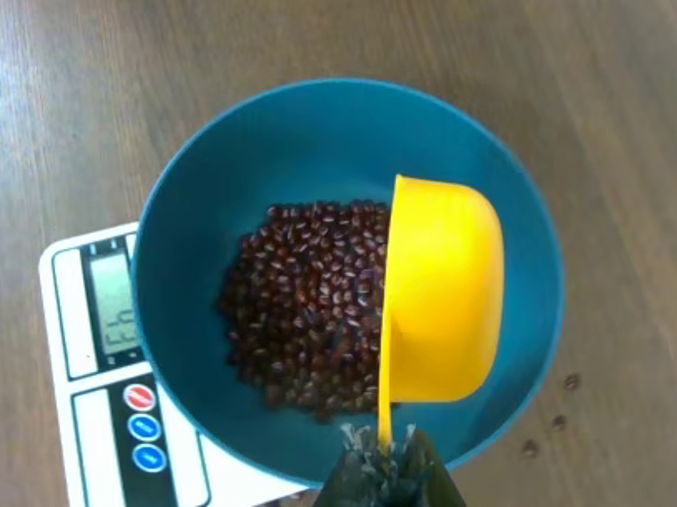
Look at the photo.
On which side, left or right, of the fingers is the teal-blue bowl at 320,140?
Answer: Left for the teal-blue bowl at 320,140.
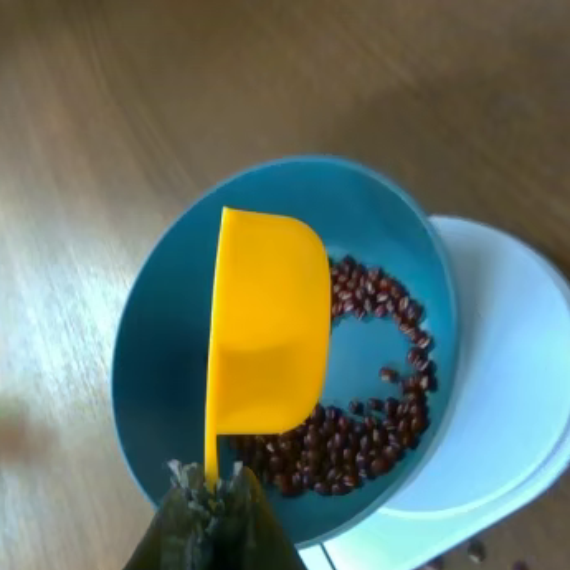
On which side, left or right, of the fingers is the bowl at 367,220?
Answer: Right for the bowl at 367,220.
